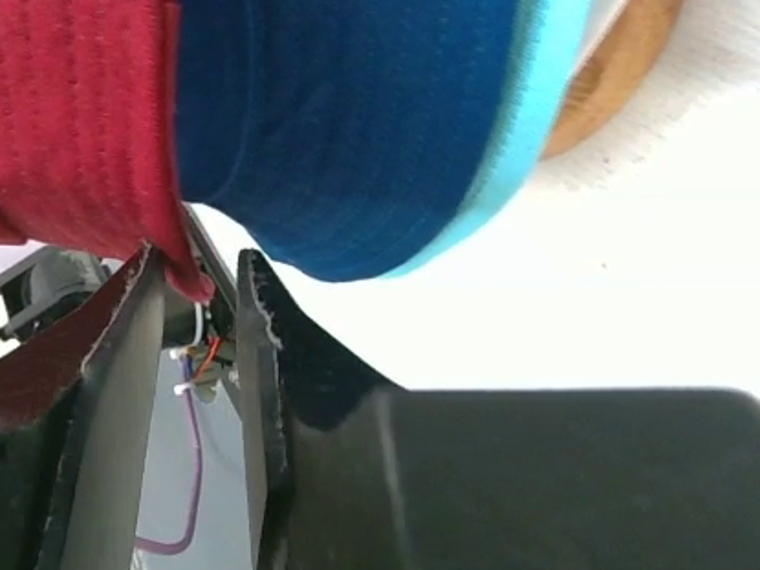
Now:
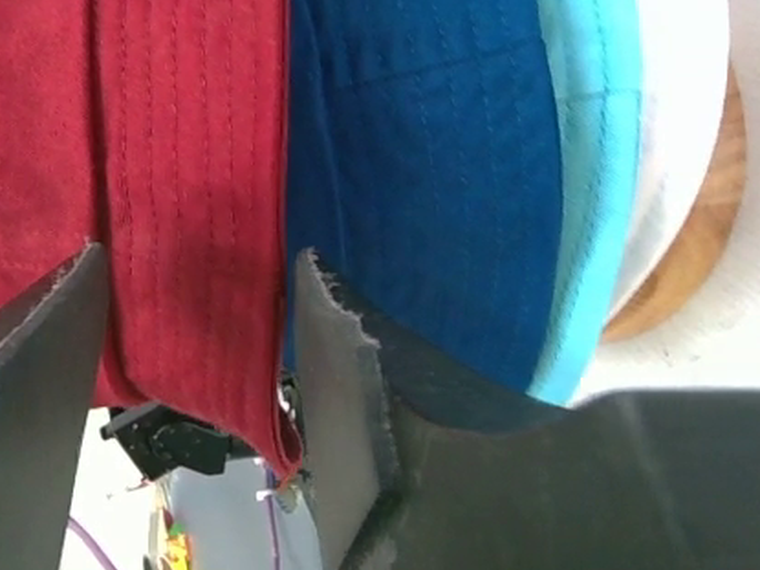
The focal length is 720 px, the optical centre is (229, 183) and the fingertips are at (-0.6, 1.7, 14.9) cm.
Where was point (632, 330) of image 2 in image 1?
[569, 139]
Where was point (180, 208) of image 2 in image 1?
out of view
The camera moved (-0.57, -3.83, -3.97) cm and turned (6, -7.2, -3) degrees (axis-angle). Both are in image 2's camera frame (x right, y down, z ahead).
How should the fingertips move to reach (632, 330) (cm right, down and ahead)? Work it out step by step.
Match in image 1: (569, 139)
Lens distortion: small
Corrected for the turn = (569, 139) rotated by (-6, 7.2, 3) degrees = (687, 236)
Disparity in y = 236 - 330 = -94 px
Pixels from centre = 236 - 183 = 53 px
Depth = (focal length * move down - pixels from centre * move ahead) / disparity = (720 * (-3.83) - 53 * (-3.97)) / (-94) = (-2757.6 - (-210.41)) / (-94) = -2547.19 / (-94) = 27.1 cm
Right of the camera ≈ 15.4 cm
Down from the camera ≈ 5.6 cm
From the fingertips = (right, down, depth) - fingertips = (15.4, 5.6, 27.1) - (-0.6, 1.7, 14.9) = (16.0, 3.9, 12.2) cm
Is that point where the fingertips would close? no
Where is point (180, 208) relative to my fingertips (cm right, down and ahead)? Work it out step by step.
Match in image 1: out of view, so can't triangulate
Depth by eye ≈ 16.2 cm
Right of the camera = (x - centre x) * depth / focal length = (180 - 229) * 16.2 / 720 = -1.1 cm
Down from the camera = (y - centre y) * depth / focal length = (208 - 183) * 16.2 / 720 = 0.6 cm
From the fingertips = (right, down, depth) - fingertips = (-1.1, 0.6, 16.2) - (-0.6, 1.7, 14.9) = (-0.5, -1.1, 1.3) cm
Is that point where the fingertips would close? no
